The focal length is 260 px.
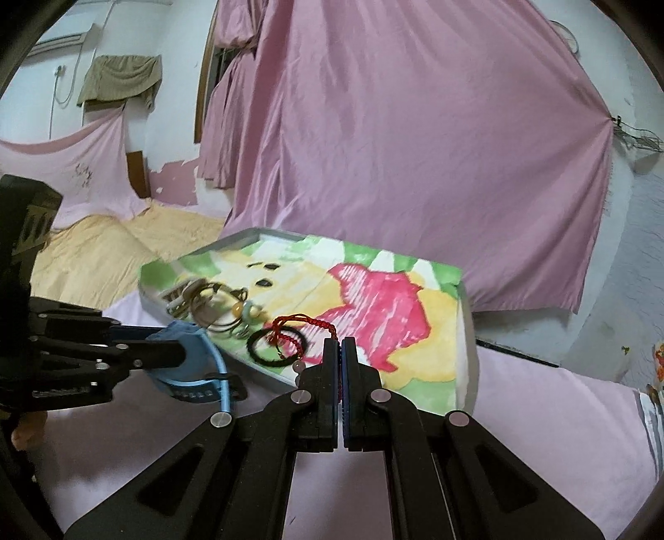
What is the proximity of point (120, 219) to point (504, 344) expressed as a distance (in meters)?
2.725

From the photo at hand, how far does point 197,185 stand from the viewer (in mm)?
1570

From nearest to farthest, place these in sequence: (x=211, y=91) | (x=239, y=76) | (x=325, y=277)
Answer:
(x=325, y=277)
(x=239, y=76)
(x=211, y=91)

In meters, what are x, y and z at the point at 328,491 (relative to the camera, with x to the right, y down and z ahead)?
(-0.004, 0.134, 0.122)

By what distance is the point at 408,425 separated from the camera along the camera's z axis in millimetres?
63

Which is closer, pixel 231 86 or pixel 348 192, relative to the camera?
pixel 348 192

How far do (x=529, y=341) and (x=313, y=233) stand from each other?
118.2cm

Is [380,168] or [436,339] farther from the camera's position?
[380,168]

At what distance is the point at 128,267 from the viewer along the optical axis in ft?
2.679

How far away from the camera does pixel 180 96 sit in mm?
1335

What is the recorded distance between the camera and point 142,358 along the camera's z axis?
11.4 cm

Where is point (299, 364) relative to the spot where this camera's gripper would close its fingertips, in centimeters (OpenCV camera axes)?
(-3.0, 3.5, 7.9)

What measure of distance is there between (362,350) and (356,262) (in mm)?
164

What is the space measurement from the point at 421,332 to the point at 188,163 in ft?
6.474

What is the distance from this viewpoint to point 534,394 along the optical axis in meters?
0.185

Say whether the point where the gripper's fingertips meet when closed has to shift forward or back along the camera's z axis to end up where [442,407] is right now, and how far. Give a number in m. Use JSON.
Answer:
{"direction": "forward", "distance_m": 0.042}

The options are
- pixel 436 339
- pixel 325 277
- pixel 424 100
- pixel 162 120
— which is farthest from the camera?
pixel 162 120

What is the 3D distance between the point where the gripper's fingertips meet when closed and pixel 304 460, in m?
0.088

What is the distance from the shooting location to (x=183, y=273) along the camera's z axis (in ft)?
0.972

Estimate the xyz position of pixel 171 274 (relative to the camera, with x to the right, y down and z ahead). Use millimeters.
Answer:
(-207, -7, 278)

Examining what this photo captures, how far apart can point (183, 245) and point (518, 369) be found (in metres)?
1.418

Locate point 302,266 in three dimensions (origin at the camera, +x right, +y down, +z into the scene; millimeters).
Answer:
(-46, -21, 372)

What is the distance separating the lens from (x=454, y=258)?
2.917ft

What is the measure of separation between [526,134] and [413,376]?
0.957 meters

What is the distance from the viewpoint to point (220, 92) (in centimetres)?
115.9

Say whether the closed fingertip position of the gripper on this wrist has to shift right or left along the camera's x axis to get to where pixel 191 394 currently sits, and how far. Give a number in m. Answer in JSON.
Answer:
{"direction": "left", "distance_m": 0.086}
